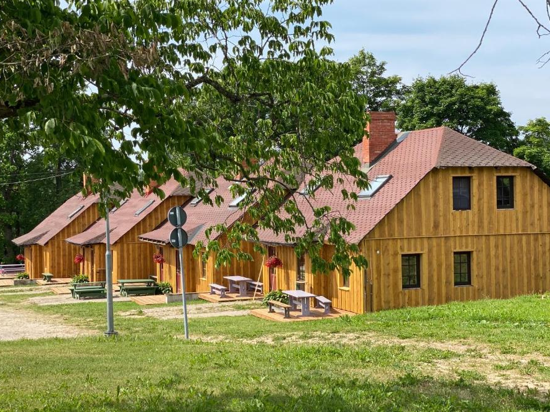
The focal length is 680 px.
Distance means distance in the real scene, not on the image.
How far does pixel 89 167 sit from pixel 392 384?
5273 mm

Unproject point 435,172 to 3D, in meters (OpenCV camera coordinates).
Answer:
(5.65, -1.17, 24.03)

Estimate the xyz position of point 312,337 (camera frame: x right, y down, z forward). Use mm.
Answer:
(927, 3229, 16715)

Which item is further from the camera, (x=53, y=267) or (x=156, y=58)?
(x=53, y=267)

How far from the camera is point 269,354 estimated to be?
506 inches

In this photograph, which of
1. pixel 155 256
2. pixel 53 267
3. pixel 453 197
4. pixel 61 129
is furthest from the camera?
pixel 53 267

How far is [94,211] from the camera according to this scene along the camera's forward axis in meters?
46.4

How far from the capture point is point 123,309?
1088 inches

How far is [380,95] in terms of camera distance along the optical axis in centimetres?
5100

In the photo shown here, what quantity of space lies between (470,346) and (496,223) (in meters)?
12.5

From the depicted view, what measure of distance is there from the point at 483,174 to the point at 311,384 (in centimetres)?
1729

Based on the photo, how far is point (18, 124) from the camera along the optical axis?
7.90 meters

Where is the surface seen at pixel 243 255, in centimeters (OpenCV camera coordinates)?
(-49, 77, 1065)

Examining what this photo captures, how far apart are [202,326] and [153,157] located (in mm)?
14201

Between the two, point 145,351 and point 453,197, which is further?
point 453,197

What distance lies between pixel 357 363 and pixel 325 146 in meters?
3.88

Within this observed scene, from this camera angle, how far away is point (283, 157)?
1051 centimetres

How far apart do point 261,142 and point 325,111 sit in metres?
1.65

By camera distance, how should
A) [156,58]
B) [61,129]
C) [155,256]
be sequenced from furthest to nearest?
[155,256] > [156,58] > [61,129]

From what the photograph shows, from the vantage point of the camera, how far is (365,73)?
164 feet

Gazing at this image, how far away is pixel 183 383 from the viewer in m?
9.63

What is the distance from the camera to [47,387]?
31.0 feet

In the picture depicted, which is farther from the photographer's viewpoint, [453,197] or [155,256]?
[155,256]
